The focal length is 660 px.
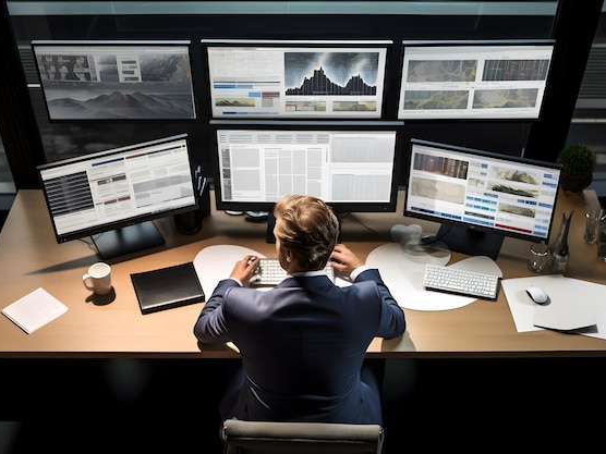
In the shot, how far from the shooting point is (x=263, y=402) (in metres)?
1.93

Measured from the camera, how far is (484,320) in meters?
2.32

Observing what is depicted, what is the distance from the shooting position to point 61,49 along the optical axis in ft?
8.97

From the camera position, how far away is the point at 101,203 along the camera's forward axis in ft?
8.25

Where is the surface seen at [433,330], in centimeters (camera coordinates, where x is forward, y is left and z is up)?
(227, -45, -36)

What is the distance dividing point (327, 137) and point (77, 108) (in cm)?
116

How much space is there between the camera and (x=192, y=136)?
14.2ft

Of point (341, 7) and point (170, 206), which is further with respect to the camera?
point (341, 7)

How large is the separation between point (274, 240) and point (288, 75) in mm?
699

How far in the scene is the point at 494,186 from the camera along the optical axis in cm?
250

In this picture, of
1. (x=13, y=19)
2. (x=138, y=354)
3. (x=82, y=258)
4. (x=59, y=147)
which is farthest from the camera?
(x=59, y=147)

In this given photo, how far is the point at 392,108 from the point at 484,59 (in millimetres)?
442

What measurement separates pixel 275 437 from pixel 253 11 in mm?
3935

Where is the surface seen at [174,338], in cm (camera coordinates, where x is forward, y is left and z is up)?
(223, 43, -38)

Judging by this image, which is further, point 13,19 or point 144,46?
point 13,19

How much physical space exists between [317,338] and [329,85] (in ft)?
4.45

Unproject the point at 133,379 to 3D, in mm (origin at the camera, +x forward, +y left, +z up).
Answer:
(2919, 754, -679)

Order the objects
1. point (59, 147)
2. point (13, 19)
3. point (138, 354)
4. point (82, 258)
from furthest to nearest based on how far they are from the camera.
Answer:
point (59, 147) > point (13, 19) > point (82, 258) > point (138, 354)

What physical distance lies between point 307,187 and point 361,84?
54cm

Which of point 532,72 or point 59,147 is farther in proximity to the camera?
point 59,147

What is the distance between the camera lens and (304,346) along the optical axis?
1.79 metres

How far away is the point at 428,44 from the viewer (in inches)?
108

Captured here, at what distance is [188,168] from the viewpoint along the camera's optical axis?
2.57 meters
